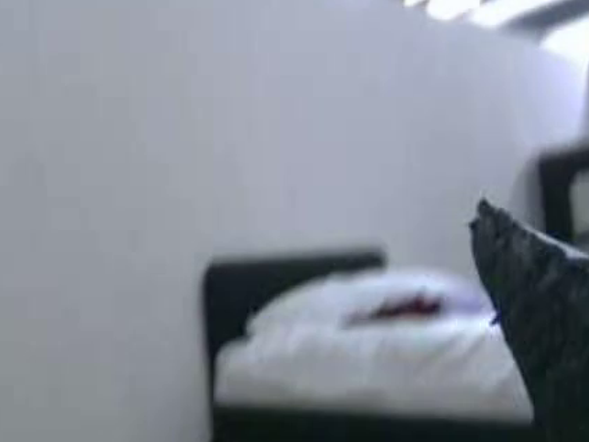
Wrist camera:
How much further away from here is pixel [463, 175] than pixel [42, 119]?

About 7.7 ft

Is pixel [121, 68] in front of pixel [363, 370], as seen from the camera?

No

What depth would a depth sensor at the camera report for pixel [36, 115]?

About 8.7 ft

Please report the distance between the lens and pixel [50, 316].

About 8.4 ft

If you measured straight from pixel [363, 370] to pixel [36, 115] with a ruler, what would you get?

About 4.9 ft

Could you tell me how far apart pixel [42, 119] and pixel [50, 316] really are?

About 2.0 ft

